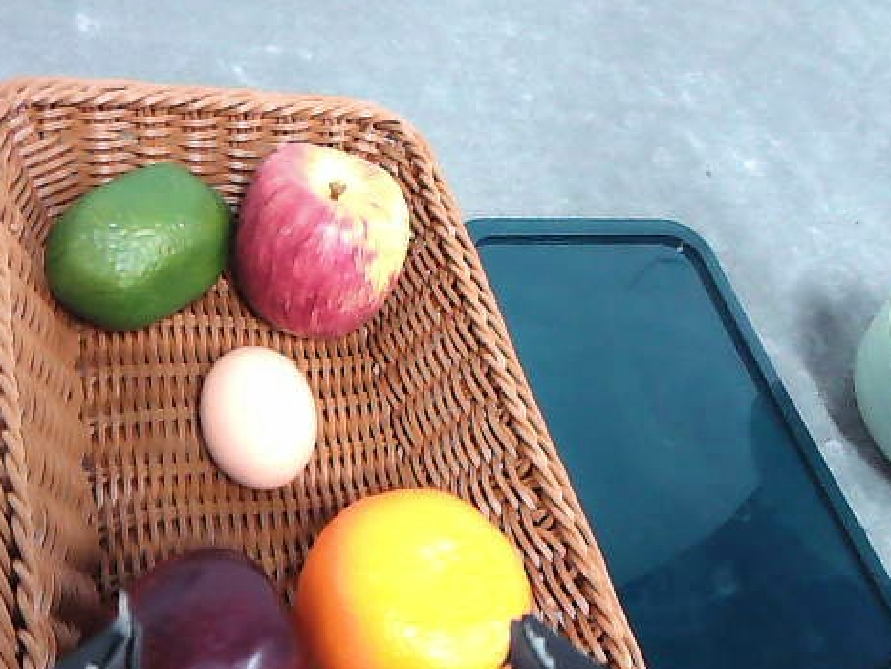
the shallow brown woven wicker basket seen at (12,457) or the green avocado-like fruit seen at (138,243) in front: The shallow brown woven wicker basket
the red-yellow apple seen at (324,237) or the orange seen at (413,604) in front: The orange
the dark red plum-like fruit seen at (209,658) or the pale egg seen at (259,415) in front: The dark red plum-like fruit
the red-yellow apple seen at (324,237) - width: 6.9 centimeters
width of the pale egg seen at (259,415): 4.4 centimeters
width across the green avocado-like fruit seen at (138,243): 5.3 centimeters
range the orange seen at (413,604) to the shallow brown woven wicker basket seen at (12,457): 13.1 centimeters
